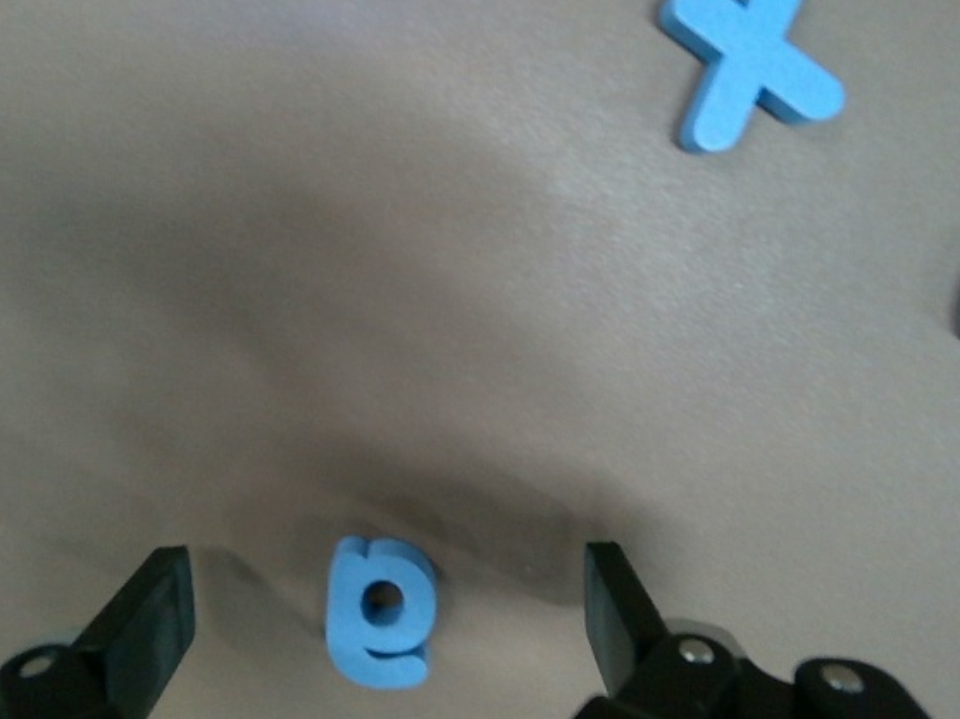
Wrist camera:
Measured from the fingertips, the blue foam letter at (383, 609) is 1.6cm away.
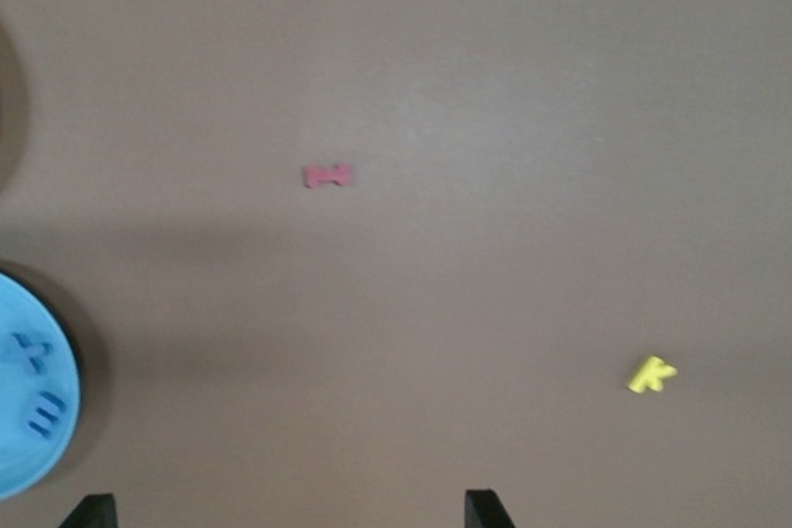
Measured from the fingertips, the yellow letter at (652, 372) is 41.2cm away.
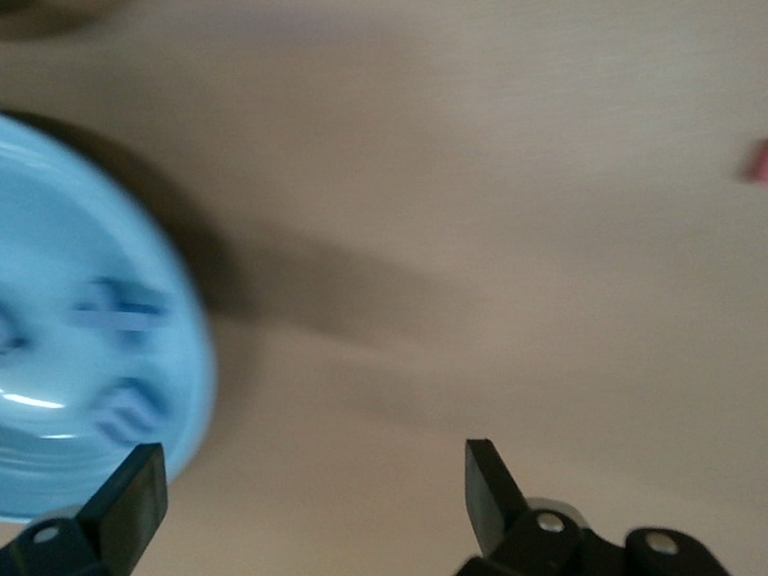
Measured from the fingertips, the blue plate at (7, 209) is 16.0cm away.
